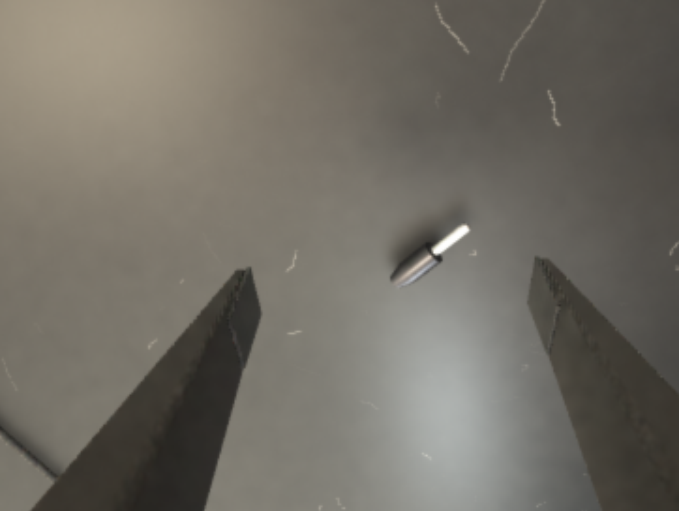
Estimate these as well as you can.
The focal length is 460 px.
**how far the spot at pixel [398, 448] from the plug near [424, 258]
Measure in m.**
0.149

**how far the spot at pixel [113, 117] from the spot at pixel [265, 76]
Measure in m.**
0.054

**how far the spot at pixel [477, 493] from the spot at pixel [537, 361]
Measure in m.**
0.130

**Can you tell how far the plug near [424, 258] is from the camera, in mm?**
180

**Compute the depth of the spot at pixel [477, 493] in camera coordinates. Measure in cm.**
30.9

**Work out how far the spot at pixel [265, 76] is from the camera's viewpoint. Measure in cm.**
15.0

